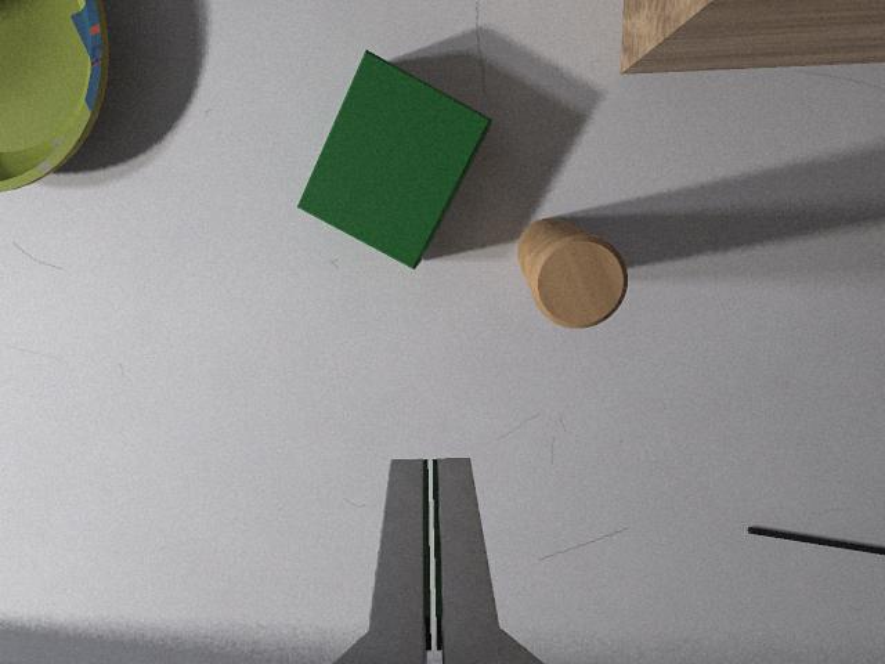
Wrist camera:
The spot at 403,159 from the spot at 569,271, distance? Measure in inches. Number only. 3.0
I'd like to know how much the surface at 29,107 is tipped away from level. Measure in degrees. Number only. 0
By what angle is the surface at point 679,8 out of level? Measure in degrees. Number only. 90
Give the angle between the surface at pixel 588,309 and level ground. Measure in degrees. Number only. 0
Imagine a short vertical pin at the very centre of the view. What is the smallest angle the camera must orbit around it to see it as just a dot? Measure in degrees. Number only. 15
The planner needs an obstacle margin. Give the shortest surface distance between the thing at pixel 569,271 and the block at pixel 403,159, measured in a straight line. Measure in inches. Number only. 1.1
